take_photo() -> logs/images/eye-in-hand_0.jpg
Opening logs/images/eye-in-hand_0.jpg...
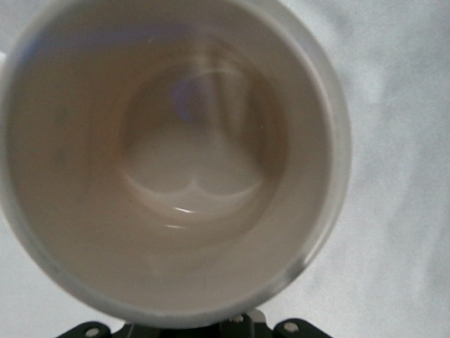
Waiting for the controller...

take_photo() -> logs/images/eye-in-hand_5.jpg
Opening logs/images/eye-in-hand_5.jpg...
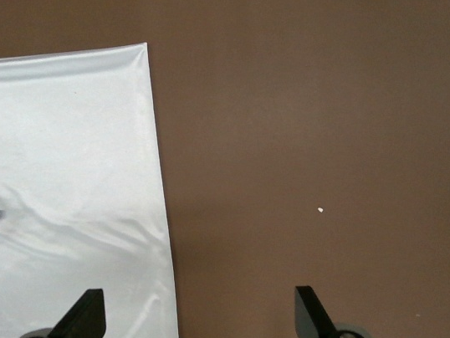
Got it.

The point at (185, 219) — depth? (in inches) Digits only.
24.9
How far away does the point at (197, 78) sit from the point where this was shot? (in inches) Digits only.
24.5
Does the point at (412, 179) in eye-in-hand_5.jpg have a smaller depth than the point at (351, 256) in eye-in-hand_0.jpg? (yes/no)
No
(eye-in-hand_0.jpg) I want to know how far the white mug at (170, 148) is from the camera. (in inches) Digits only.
6.5
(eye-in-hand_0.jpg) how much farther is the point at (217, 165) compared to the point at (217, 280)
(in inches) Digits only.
2.2
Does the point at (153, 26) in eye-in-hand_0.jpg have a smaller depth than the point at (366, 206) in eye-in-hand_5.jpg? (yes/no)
Yes
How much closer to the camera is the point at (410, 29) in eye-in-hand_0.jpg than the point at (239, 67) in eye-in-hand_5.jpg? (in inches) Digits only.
17.3
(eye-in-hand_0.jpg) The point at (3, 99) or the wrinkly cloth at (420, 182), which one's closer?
point at (3, 99)
